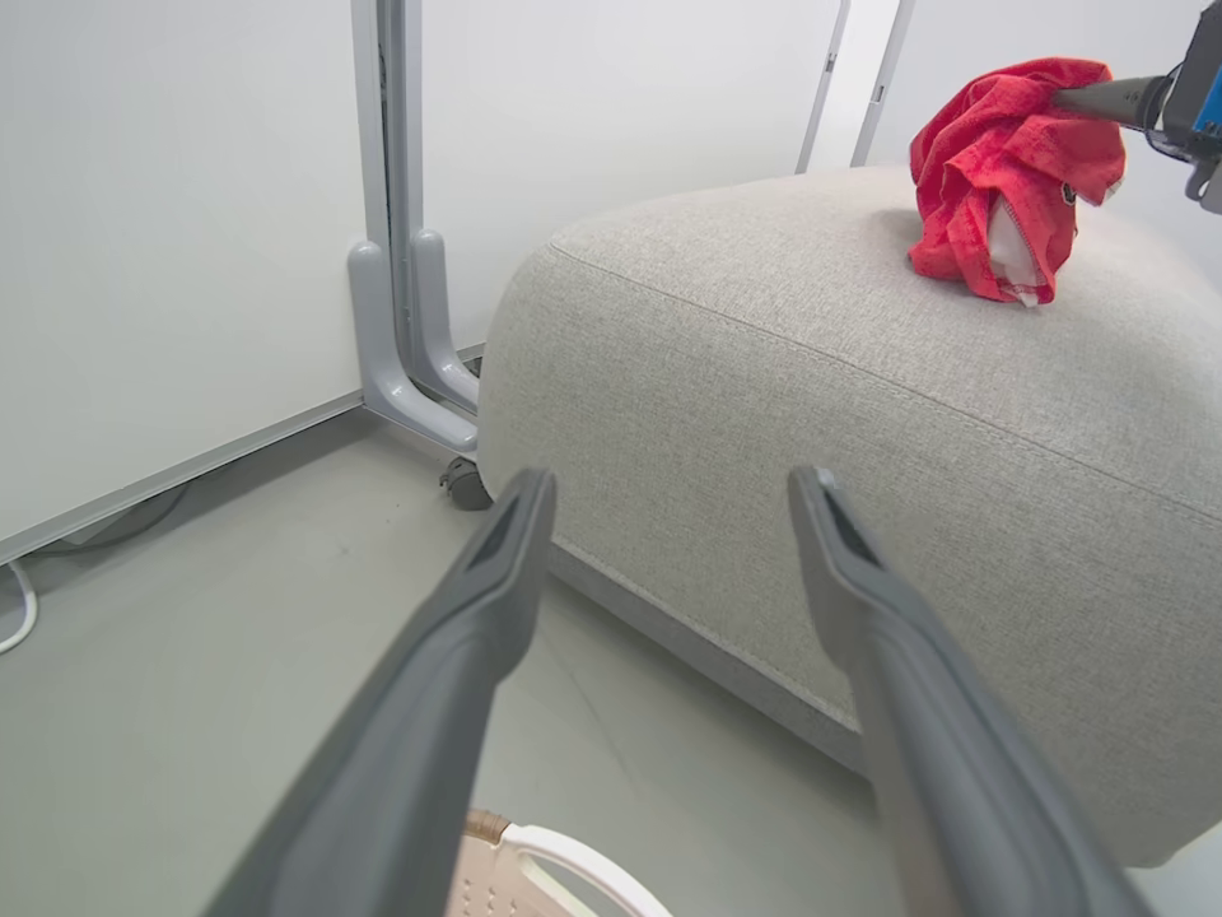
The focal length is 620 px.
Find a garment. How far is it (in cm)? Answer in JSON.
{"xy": [1011, 157], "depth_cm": 37.0}
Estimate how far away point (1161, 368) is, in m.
0.355
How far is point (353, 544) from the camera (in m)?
0.610
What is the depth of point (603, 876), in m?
0.260
